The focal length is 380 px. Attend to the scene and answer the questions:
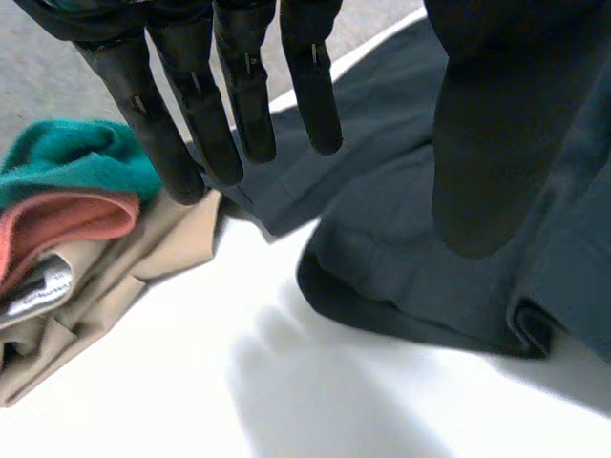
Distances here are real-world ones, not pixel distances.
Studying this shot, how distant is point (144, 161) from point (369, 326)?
0.735 feet

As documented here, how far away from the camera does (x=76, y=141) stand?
0.269 meters

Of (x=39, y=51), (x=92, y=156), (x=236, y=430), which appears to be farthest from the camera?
(x=39, y=51)

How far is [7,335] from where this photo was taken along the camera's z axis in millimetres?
267

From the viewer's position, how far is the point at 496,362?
6.98 inches

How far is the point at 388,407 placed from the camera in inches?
7.09

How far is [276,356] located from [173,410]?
68mm

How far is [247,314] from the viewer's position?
254mm

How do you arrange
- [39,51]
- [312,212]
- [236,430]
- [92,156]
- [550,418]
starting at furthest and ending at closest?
[39,51] > [312,212] > [92,156] > [236,430] > [550,418]

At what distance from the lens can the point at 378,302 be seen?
0.225 m

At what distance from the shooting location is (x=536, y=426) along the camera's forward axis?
0.154m

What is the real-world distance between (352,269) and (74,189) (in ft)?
0.649

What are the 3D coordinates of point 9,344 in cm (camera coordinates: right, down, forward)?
(-22.8, 8.7, 28.5)

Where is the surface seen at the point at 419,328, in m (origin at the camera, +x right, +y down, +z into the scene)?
(0.062, 0.053, 0.206)

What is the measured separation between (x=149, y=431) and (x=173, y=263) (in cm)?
13.5

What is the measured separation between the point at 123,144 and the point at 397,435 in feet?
0.933

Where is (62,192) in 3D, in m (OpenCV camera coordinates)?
(-0.166, -0.027, 0.253)

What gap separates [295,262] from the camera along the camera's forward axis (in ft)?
0.892

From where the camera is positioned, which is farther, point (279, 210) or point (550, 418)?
point (279, 210)

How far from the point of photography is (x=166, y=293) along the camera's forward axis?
12.07 inches

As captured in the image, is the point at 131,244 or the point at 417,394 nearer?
the point at 417,394

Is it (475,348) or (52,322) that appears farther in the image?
(52,322)

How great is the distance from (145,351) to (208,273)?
7.4 cm
